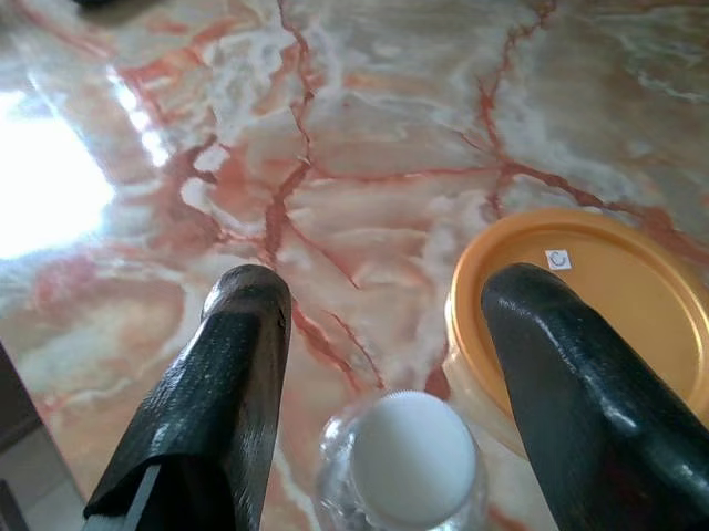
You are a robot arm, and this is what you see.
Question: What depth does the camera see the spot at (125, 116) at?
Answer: 36 cm

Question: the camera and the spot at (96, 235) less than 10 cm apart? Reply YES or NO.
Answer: NO

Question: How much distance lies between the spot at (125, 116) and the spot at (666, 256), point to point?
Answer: 39 cm

